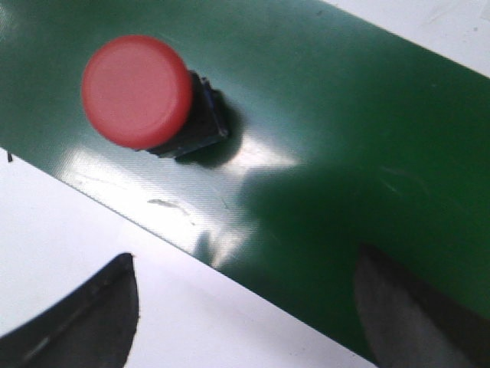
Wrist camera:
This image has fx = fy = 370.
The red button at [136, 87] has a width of 1.4 in.
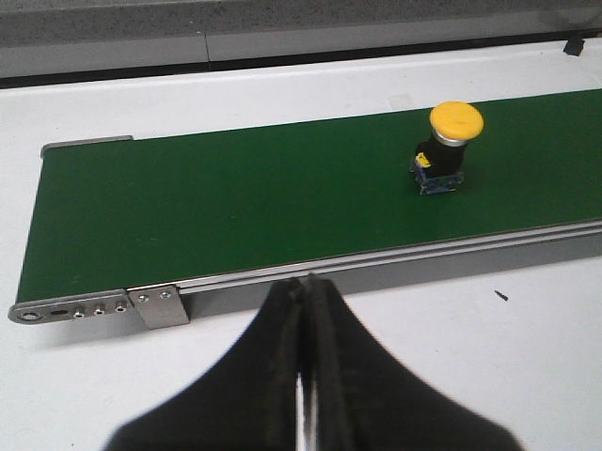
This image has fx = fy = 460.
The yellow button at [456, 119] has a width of 1.5 in.
